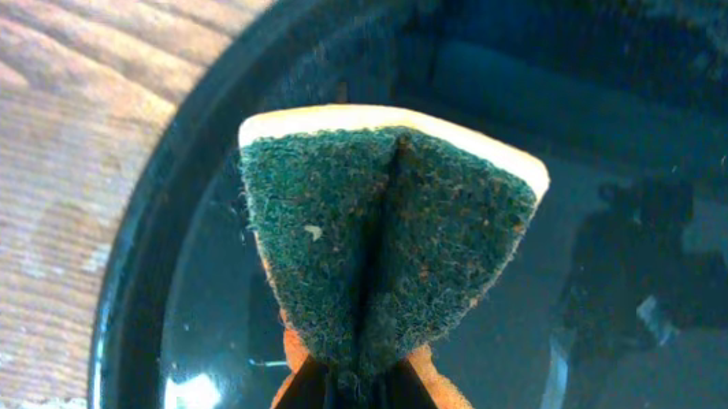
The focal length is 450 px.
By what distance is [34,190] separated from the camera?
16.0 cm

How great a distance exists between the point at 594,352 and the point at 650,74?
0.376ft

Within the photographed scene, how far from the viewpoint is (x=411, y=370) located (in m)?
0.078

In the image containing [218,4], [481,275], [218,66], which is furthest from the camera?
[218,4]

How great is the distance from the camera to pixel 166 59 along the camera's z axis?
16.5 centimetres

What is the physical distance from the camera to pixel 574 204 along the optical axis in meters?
0.178

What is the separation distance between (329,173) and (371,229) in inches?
0.50

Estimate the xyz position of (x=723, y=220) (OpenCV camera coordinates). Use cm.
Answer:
(14.8, 0.7, 18.4)

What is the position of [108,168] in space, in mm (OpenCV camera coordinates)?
(-95, -13, 162)

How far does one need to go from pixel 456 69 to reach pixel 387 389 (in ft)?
0.442

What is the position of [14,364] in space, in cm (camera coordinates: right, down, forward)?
(-12.8, 5.8, 15.8)

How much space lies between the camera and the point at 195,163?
15.2cm

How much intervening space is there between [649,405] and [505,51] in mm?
153

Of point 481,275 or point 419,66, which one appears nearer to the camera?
point 481,275

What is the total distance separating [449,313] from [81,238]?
14.7 centimetres

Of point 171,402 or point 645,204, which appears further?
point 645,204

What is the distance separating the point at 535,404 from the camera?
175 mm

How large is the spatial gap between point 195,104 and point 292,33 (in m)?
0.042

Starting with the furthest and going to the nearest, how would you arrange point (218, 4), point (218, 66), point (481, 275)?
point (218, 4), point (218, 66), point (481, 275)

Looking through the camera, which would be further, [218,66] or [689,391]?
[689,391]

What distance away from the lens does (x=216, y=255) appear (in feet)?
0.535

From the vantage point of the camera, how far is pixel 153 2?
0.542ft

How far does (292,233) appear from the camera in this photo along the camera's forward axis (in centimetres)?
7.4
